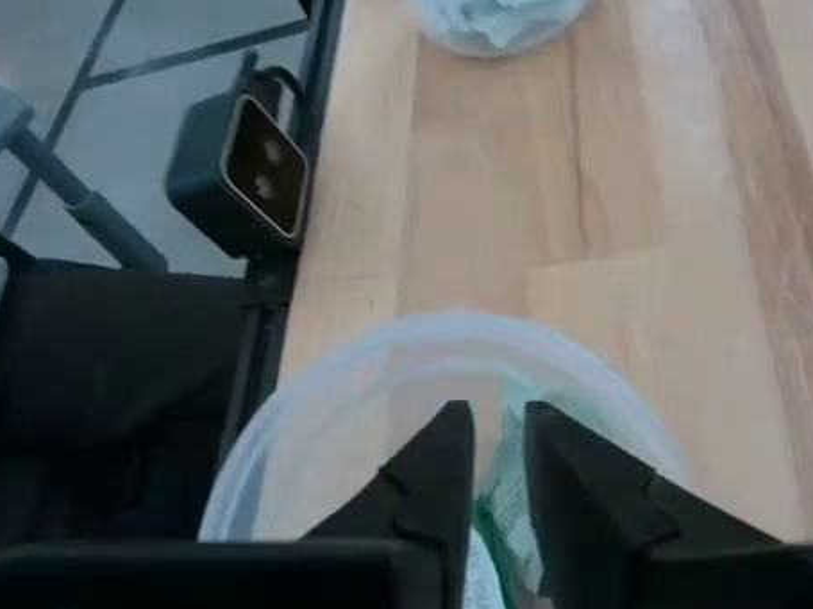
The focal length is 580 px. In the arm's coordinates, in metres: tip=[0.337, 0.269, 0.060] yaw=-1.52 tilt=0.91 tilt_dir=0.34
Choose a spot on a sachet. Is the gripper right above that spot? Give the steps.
Sachet: pixel (501, 545)
Where the gripper would land: (557, 497)
Gap right in the image ~ -0.013 m
Gap up in the image ~ -0.014 m
Image right, in the arm's axes = (cos(yaw), sin(yaw)) = (cos(-1.52), sin(-1.52)) = (0.051, -0.999)
Image up, in the arm's axes = (-sin(yaw), cos(yaw)) = (0.999, 0.051)
Move = gap right * image right + gap up * image up = -0.013 * (0.051, -0.999) + (-0.014) * (0.999, 0.051) = (-0.015, 0.012) m
New position = tip + move = (0.337, 0.269) + (-0.015, 0.012) = (0.322, 0.281) m
Distance to move = sqrt((-0.015)**2 + 0.012**2) = 0.019 m
Lined up (within 0.02 m)? 0.019 < 0.02, so yes
